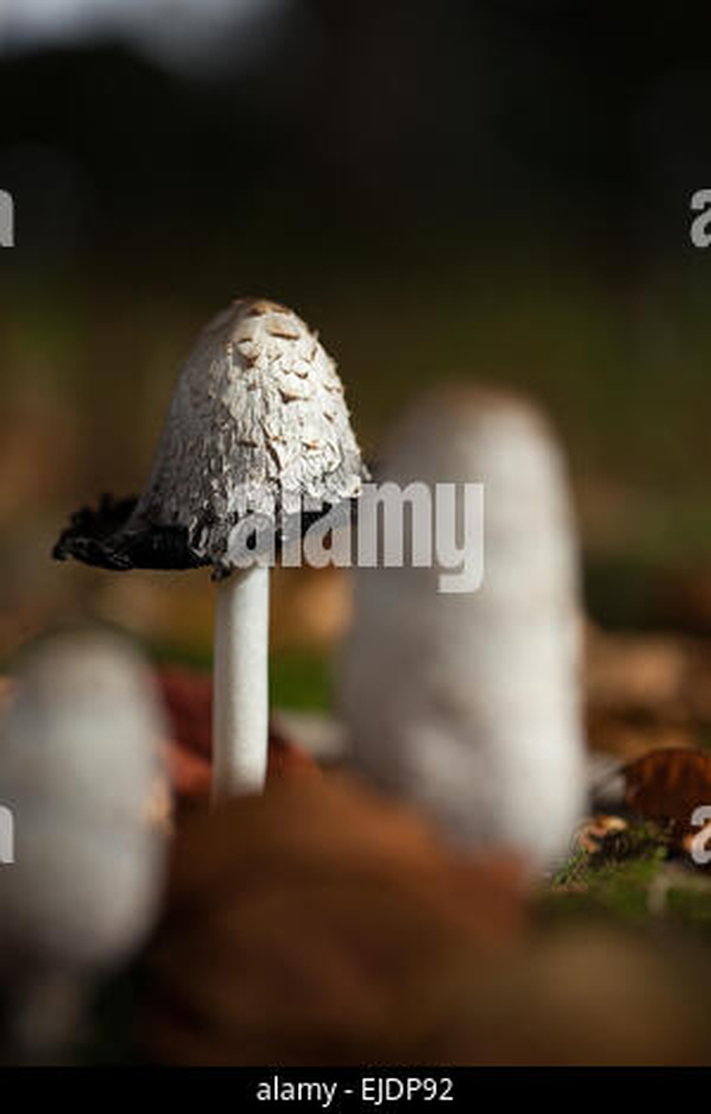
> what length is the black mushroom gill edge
73 millimeters
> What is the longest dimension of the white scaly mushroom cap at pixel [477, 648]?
98 millimeters
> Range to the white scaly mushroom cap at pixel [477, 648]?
409 millimeters
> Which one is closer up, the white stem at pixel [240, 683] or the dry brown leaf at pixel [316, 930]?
the dry brown leaf
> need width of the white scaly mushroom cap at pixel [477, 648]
50 millimeters
